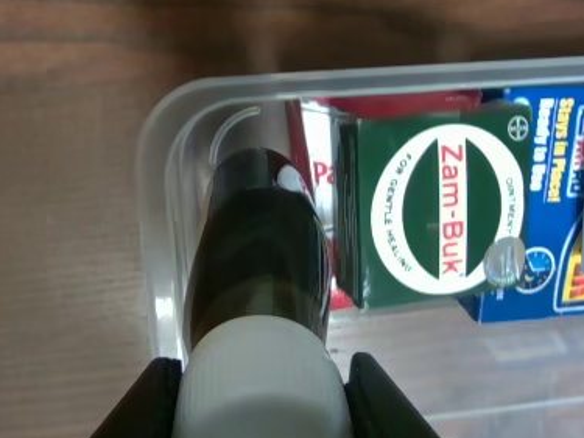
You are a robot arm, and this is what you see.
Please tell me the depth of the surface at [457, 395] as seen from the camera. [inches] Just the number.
10.8

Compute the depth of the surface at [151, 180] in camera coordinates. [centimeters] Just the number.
21.3

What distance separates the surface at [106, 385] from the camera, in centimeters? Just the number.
23.7

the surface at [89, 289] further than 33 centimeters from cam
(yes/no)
No

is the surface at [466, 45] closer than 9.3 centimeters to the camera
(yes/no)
No

